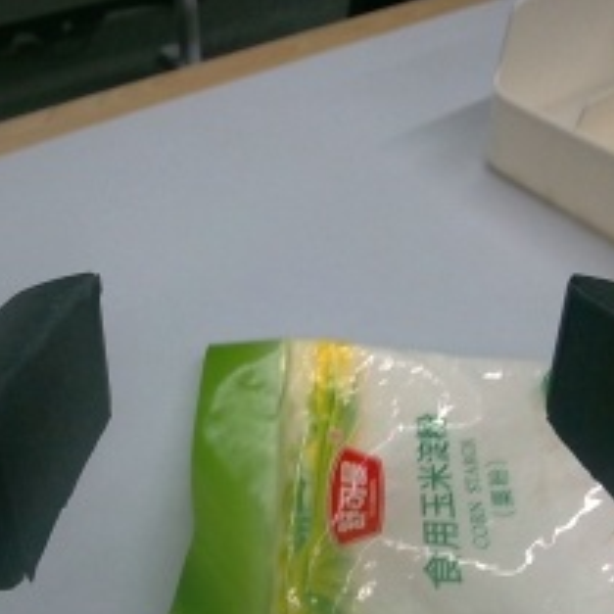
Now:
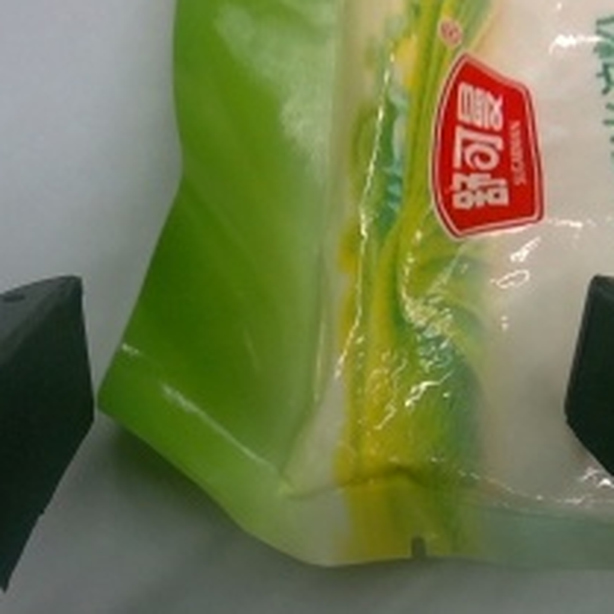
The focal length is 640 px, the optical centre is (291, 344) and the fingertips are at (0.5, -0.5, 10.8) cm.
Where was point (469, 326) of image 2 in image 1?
[346, 596]
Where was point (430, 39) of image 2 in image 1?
[323, 441]
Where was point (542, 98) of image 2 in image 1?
[387, 466]
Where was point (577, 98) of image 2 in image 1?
[404, 465]
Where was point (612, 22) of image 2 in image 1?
[425, 418]
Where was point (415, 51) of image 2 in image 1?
[315, 449]
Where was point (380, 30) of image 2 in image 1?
[296, 440]
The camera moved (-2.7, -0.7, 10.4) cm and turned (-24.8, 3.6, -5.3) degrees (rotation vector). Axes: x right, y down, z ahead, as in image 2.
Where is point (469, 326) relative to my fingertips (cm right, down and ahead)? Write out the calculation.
In image 1: (346, 596)
Lens distortion: small
Corrected for the turn = (346, 596) rotated by (24.8, -3.6, 5.3) degrees = (293, 309)
Disparity in x = 293 - 469 = -176 px
Pixels from centre = 293 - 291 = 2 px
Depth = (focal length * move right - pixels from centre * move ahead) / disparity = (640 * (-2.7) - 2 * 10.4) / (-176) = (-1728 - 20.8) / (-176) = -1748.8 / (-176) = 9.9 cm
Right of the camera = (x - centre x) * depth / focal length = (469 - 291) * 9.9 / 640 = 2.8 cm
Down from the camera = (y - centre y) * depth / focal length = (326 - 344) * 9.9 / 640 = -0.3 cm
Offset = (right, down, depth) - fingertips = (2.8, -0.3, 9.9) - (0.5, -0.5, 10.8) = (2.3, 0.2, -0.9) cm
Between the fingers? maybe
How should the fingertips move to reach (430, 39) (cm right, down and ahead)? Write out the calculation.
In image 1: (323, 441)
Lens distortion: small
Corrected for the turn = (323, 441) rotated by (24.8, -3.6, 5.3) degrees = (286, 159)
Disparity in x = 286 - 430 = -144 px
Pixels from centre = 286 - 291 = -5 px
Depth = (focal length * move right - pixels from centre * move ahead) / disparity = (640 * (-2.7) - (-5) * 10.4) / (-144) = (-1728 - (-52)) / (-144) = -1676 / (-144) = 11.6 cm
Right of the camera = (x - centre x) * depth / focal length = (430 - 291) * 11.6 / 640 = 2.5 cm
Down from the camera = (y - centre y) * depth / focal length = (39 - 344) * 11.6 / 640 = -5.5 cm
Offset = (right, down, depth) - fingertips = (2.5, -5.5, 11.6) - (0.5, -0.5, 10.8) = (2.0, -5.0, 0.8) cm
Between the fingers? no
